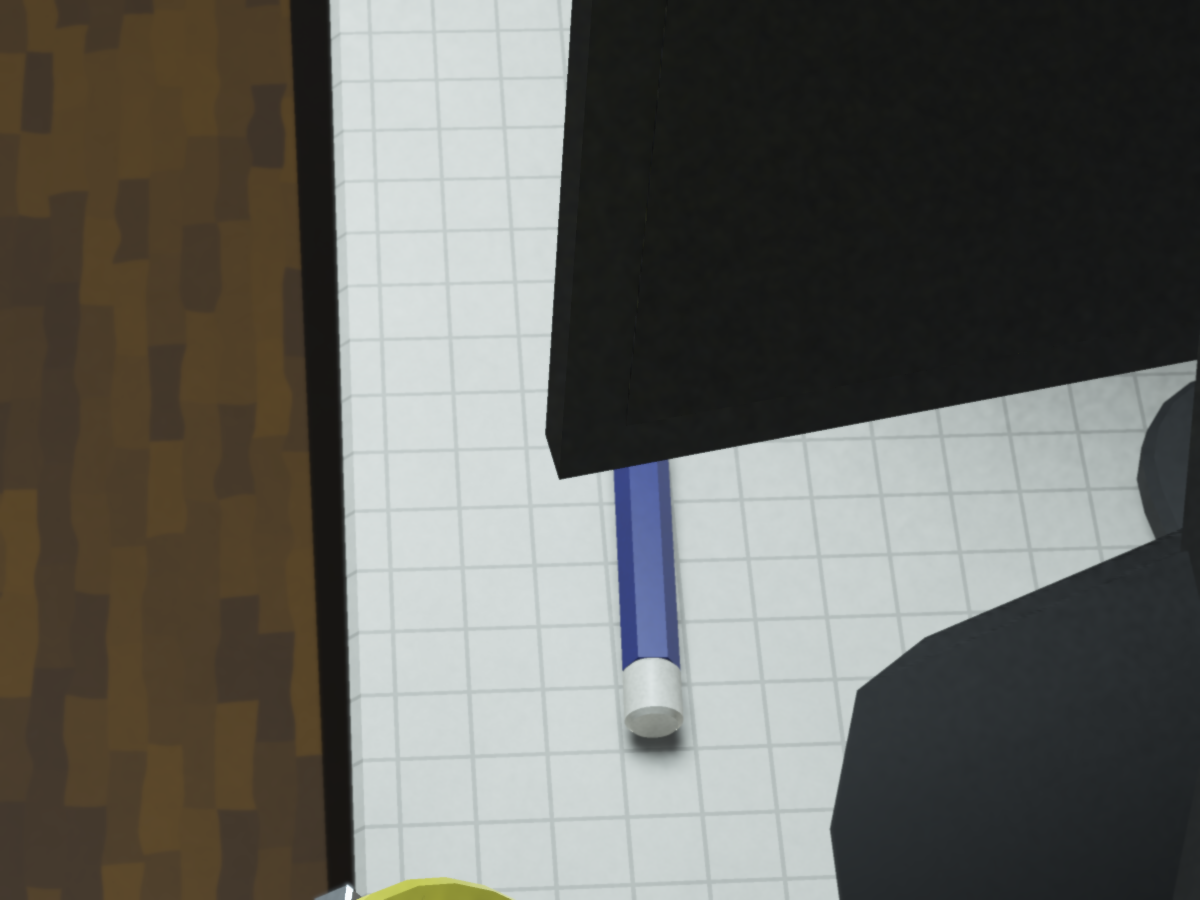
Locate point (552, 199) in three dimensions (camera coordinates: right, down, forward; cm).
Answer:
(-1.0, -5.2, 67.0)

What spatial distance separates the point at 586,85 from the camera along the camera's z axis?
14.96 inches

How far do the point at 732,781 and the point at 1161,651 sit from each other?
0.33m

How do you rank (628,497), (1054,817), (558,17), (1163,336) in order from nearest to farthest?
(1054,817) → (1163,336) → (628,497) → (558,17)

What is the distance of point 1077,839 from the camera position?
25.6 centimetres

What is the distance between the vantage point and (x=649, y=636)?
0.60 metres

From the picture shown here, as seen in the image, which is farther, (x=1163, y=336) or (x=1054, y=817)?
(x=1163, y=336)

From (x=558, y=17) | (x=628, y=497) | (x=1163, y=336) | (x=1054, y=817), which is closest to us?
(x=1054, y=817)

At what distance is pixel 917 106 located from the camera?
15.70 inches

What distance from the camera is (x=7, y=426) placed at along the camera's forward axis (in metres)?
1.76

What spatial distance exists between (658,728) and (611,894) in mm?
34

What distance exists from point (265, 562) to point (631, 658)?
3.738 feet

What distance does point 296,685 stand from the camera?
1.68 m

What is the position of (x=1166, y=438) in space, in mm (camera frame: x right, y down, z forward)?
(112, -2, 630)

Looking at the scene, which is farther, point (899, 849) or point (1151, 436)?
point (1151, 436)

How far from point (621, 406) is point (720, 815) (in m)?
0.17

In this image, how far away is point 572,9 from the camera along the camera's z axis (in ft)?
1.25

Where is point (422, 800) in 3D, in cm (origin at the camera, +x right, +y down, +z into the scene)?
(-3.3, 6.4, 58.7)

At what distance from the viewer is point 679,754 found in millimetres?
595

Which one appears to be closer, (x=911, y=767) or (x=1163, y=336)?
(x=911, y=767)

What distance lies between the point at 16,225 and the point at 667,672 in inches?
51.58

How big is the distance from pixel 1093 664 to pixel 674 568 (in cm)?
34.6

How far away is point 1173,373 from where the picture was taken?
2.138 ft
